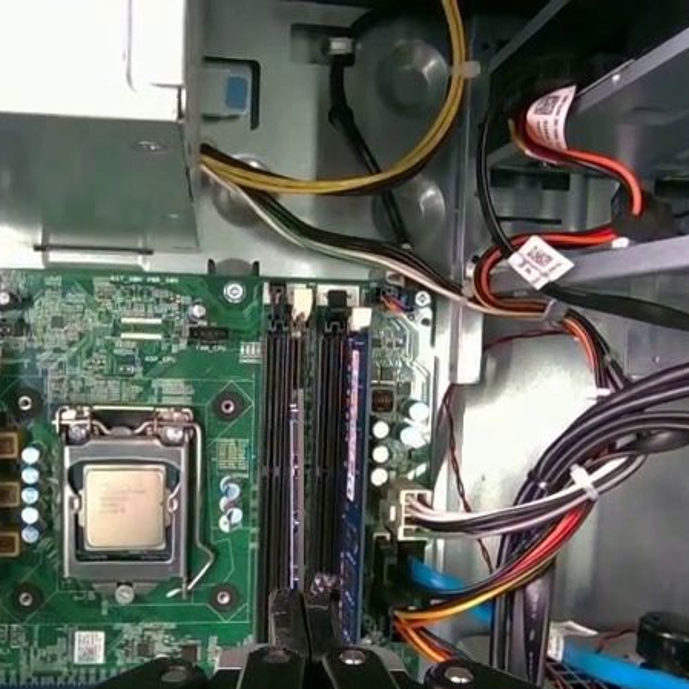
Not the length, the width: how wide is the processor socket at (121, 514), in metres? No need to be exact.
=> 0.03 m.
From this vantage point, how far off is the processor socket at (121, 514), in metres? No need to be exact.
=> 0.23 m.
